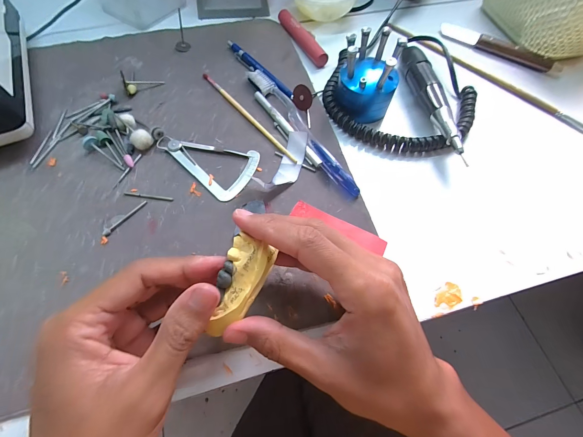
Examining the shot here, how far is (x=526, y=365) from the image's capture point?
3.209 feet

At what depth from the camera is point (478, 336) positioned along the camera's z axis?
1.17m

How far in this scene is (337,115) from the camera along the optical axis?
0.29m

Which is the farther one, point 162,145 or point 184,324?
point 162,145

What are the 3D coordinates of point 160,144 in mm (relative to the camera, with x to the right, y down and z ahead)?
(-128, -73, 280)

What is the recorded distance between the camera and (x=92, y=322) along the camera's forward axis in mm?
138

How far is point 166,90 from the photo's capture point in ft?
1.04

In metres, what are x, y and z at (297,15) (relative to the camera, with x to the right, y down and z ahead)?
(0.008, -0.281, 0.393)

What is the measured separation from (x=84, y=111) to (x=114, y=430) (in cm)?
30.2

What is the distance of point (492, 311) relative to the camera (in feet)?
3.50

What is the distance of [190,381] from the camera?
0.636ft

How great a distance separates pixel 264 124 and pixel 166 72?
141 mm

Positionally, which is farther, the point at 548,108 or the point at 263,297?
the point at 548,108

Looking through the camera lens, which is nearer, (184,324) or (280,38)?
(184,324)

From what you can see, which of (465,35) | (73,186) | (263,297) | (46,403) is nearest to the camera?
(46,403)

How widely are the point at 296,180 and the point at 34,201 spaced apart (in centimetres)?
23.1

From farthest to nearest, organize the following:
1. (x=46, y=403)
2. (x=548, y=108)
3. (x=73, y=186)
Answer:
(x=548, y=108), (x=73, y=186), (x=46, y=403)

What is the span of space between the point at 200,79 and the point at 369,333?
1.048 ft

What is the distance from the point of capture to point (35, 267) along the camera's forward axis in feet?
0.73

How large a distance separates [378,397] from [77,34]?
1.647ft

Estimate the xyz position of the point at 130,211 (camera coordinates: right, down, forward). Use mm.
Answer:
(-139, -6, 246)

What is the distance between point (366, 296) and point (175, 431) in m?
0.93

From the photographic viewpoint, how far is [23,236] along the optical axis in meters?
0.23
